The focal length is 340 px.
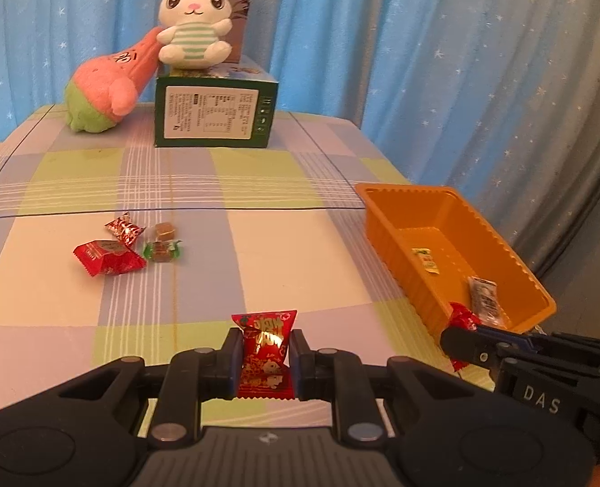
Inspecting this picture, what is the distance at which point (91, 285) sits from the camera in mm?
297

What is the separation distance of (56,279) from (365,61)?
79.0cm

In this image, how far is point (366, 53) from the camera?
2.378 ft

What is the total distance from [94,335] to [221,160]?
0.359m

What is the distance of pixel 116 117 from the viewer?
1.691 feet

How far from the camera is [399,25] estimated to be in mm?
723

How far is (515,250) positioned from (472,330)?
4.504ft

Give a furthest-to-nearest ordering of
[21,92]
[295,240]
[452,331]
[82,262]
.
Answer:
[21,92] > [295,240] > [82,262] > [452,331]

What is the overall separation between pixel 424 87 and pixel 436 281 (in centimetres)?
65.4

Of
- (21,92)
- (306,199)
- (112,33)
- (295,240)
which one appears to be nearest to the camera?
(295,240)

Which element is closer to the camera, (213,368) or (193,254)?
(213,368)

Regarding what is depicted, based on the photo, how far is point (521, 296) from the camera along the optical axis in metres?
0.405

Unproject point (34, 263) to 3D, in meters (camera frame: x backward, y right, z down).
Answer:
(-0.291, -0.296, 0.021)

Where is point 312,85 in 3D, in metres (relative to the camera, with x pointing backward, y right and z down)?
(-0.870, 0.041, -0.443)

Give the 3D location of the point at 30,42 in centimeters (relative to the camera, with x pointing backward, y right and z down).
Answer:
(-63.1, -79.4, -63.6)

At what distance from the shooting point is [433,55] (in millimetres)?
773

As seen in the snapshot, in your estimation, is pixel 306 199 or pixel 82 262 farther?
pixel 306 199

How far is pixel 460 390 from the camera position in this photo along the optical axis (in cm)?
7.6

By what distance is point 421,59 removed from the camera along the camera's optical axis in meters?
0.799

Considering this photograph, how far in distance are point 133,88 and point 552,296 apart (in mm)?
1447

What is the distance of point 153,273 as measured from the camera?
13.14 inches

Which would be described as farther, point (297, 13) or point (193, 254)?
point (297, 13)

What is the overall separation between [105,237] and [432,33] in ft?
2.998
